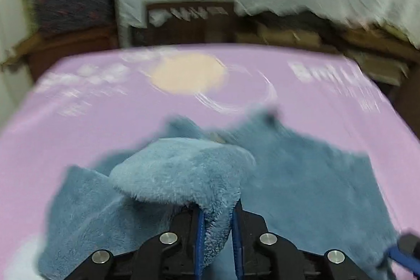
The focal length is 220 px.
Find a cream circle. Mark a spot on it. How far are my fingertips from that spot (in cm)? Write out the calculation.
Where the fingertips would meet: at (216, 197), depth: about 13.1 cm
Cream circle: at (187, 74), depth: about 43.0 cm
Forward = object depth - fingertip depth = 43.0 - 13.1 = 29.9 cm
Right of the fingertips: about -5.9 cm
Down from the fingertips: about -16.8 cm
Straight-line distance = sqrt(forward^2 + right^2 + down^2) = sqrt(29.9^2 + (-5.9)^2 + (-16.8)^2) = 34.8 cm
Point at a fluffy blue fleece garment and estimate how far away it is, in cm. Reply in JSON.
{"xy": [305, 183], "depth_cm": 23.9}
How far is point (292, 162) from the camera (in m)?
0.259
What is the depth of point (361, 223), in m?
0.196
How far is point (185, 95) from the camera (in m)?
0.382
